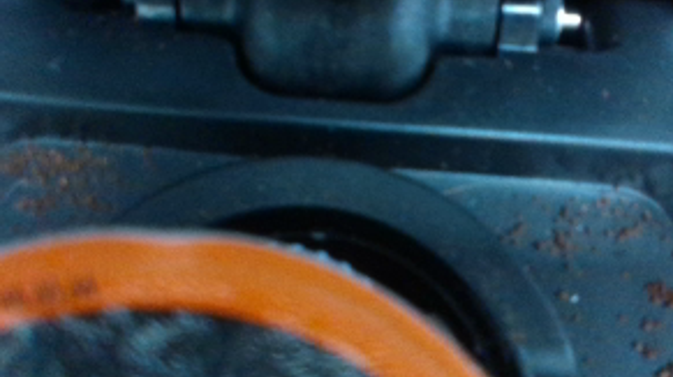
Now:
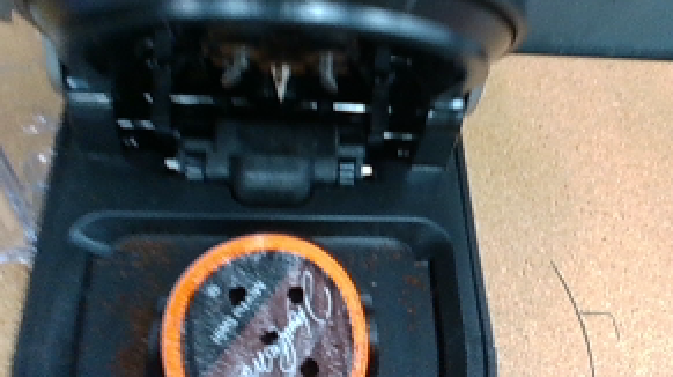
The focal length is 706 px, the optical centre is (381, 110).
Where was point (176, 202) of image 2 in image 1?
[106, 74]
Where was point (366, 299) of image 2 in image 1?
[559, 360]
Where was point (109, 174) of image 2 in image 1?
out of view
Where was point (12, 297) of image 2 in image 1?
hidden
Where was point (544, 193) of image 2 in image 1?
out of view
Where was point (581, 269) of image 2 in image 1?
out of view
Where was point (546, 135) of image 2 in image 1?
out of view
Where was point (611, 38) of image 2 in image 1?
out of view
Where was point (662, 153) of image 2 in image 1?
out of view
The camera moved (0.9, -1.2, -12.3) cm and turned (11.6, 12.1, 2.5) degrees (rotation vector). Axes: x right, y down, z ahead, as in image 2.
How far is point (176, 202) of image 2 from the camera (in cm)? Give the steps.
Match in image 1: (106, 74)
Lens distortion: small
With the camera's turn undone = (106, 74) rotated by (-11.6, -12.1, -2.5) degrees = (-88, 240)
Shift in x = -88 - 176 = -264 px
Pixels from centre = -88 - 381 = -469 px
Depth = (focal length × move right - pixels from centre × move ahead) / shift = (706 × 0.9 - (-469) × (-12.3)) / (-264) = (635.4 - 5768.7) / (-264) = -5133.3 / (-264) = 19.4 cm
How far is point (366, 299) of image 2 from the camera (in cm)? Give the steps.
Match in image 1: (559, 360)
Lens distortion: small
With the camera's turn undone = (559, 360) rotated by (-11.6, -12.1, -2.5) degrees = (430, 519)
Shift in y = 519 - 299 = 220 px
Pixels from centre = 519 - 110 = 409 px
Depth = (focal length × move down - pixels from centre × move ahead) / shift = (706 × (-1.2) - 409 × (-12.3)) / 220 = (-847.2 - (-5030.7)) / 220 = 4183.5 / 220 = 19.0 cm
